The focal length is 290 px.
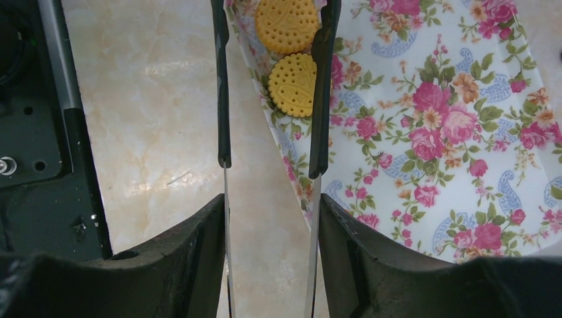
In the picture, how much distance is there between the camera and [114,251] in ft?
0.708

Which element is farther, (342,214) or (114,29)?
(114,29)

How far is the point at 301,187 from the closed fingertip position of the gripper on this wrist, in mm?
75

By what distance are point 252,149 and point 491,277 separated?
0.648 feet

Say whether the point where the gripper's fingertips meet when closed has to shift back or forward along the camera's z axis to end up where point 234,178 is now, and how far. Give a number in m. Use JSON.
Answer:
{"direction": "forward", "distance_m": 0.074}

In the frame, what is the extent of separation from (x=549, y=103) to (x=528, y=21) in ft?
0.246

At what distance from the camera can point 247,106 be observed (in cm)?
22.4

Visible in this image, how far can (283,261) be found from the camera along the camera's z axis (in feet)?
0.740

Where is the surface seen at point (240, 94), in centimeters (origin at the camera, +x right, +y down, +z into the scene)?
(-3.2, -5.2, 22.4)

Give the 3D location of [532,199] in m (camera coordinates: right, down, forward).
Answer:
(0.210, 0.032, 0.236)

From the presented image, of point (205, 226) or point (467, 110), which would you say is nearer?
point (205, 226)

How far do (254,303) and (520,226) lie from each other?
0.228 metres

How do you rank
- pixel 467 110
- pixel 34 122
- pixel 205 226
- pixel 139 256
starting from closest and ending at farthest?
1. pixel 139 256
2. pixel 205 226
3. pixel 34 122
4. pixel 467 110

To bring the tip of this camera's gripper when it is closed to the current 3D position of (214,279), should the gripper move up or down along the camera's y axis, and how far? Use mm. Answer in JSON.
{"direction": "down", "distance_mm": 25}

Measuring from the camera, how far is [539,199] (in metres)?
0.237

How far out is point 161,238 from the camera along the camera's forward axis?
9.0 centimetres

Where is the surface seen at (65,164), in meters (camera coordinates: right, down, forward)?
(-0.158, 0.003, 0.208)

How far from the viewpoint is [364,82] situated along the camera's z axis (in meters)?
0.227

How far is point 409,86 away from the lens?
9.02 inches

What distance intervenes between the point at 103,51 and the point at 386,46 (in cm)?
22.0

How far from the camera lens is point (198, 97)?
0.726 feet

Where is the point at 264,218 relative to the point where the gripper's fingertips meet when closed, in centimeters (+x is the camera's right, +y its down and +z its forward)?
(-0.9, 2.5, 7.6)

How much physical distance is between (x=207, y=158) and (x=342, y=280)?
15.6 centimetres

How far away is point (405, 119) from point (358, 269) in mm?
184

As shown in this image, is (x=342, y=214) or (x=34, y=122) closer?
(x=342, y=214)

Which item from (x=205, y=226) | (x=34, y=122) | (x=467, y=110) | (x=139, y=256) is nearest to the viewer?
(x=139, y=256)

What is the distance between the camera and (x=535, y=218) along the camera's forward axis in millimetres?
237
